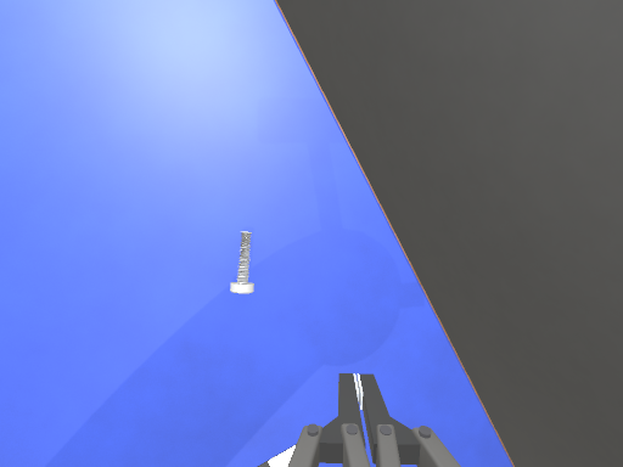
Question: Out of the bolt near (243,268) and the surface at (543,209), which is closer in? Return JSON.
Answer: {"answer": "bolt near (243,268)"}

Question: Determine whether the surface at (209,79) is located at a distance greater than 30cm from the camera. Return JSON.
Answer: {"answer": false}

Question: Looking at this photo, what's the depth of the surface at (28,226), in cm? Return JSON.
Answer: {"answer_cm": 19.7}

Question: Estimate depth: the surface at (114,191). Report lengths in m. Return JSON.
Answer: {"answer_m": 0.206}

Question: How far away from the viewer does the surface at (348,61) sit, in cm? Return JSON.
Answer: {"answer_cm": 84.8}

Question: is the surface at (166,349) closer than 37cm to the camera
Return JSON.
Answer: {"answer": true}

